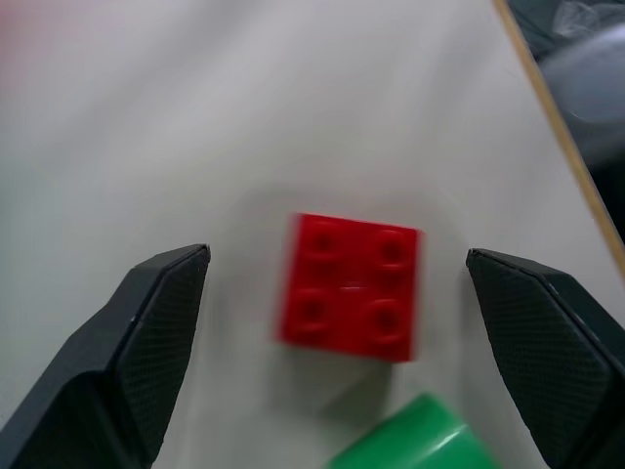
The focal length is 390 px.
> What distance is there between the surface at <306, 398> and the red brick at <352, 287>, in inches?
About 1.3 inches.
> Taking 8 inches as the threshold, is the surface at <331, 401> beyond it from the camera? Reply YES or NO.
NO.
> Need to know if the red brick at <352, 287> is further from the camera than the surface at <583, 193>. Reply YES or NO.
NO.
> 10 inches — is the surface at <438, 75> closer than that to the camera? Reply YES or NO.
YES.
